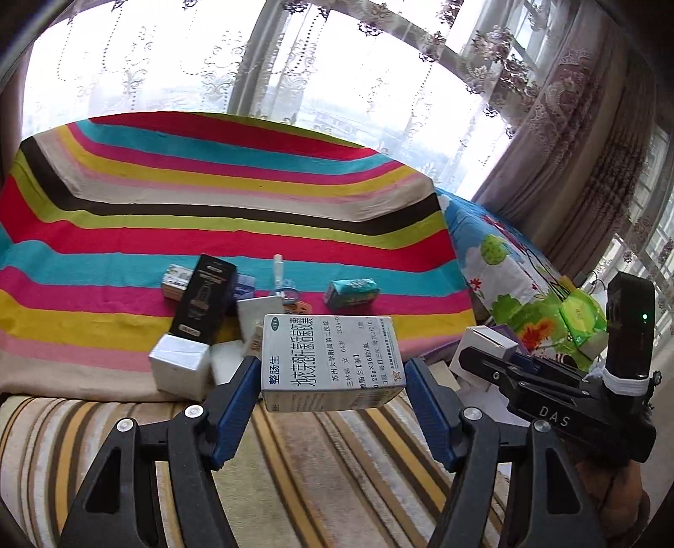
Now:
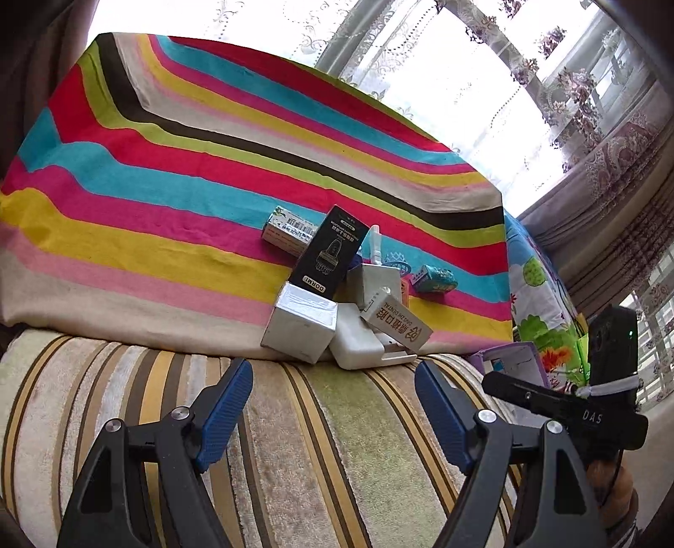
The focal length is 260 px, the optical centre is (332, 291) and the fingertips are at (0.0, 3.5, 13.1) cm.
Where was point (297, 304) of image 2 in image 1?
[169, 352]
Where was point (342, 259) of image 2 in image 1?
[215, 301]
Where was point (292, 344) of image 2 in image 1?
[177, 387]
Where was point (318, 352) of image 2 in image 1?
[197, 391]
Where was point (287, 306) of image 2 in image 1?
[159, 355]
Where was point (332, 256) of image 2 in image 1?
[202, 301]
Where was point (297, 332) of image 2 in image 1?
[174, 376]
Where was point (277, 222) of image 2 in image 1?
[170, 280]
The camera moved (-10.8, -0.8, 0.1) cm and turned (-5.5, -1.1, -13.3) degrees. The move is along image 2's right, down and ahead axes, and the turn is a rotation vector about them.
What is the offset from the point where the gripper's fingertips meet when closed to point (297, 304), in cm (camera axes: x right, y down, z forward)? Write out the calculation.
In image 1: (169, 352)
Lens distortion: too large to triangulate
Depth ≈ 17.6 cm
Right of the camera = (x − centre x) × depth ÷ focal length = (297 − 332) × 17.6 ÷ 260 = -2.4 cm
Down from the camera = (y − centre y) × depth ÷ focal length = (304 − 291) × 17.6 ÷ 260 = 0.9 cm
Offset = (right, down, depth) − fingertips = (-2.4, 0.9, 17.6) − (0.0, 3.5, 13.1) = (-2.4, -2.6, 4.5) cm
Would the fingertips close on that exact spot? no
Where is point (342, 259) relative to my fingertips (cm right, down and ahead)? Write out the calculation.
In image 1: (215, 301)
Lens distortion: too large to triangulate
Depth ≈ 21.5 cm
Right of the camera = (x − centre x) × depth ÷ focal length = (342 − 332) × 21.5 ÷ 260 = 0.8 cm
Down from the camera = (y − centre y) × depth ÷ focal length = (259 − 291) × 21.5 ÷ 260 = -2.6 cm
Offset = (right, down, depth) − fingertips = (0.8, -2.6, 21.5) − (0.0, 3.5, 13.1) = (0.8, -6.1, 8.4) cm
Would the fingertips close on that exact spot? no
